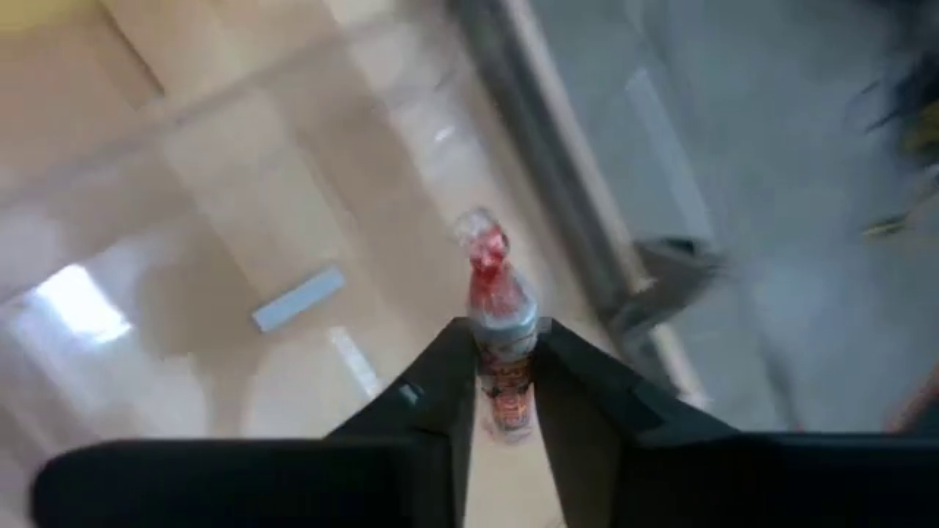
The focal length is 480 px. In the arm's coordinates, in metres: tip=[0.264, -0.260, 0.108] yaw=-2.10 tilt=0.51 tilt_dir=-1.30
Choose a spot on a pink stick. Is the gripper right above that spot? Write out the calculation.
Pink stick: pixel (499, 330)
Where the gripper would land: (395, 302)
Gap right in the image ≈ -0.011 m (measured parallel to the ground, though from here the point appears right of the landing spot)
Gap up in the image ≈ 0.005 m (measured parallel to the ground, though from here the point appears below the landing spot)
Image right, in the arm's axes = (cos(yaw), sin(yaw)) = (cos(-2.10), sin(-2.10)) = (-0.505, -0.863)
Image up, in the arm's axes = (-sin(yaw), cos(yaw)) = (0.863, -0.505)
Move = gap right · image right + gap up · image up = -0.011 · (-0.505, -0.863) + 0.005 · (0.863, -0.505) = (0.010, 0.007) m
New position = tip + move = (0.264, -0.260) + (0.010, 0.007) = (0.274, -0.253) m
Length of the move = √(0.010² + 0.007²) = 0.012 m
Lined up (within 0.02 m)? 0.012 < 0.02, so yes
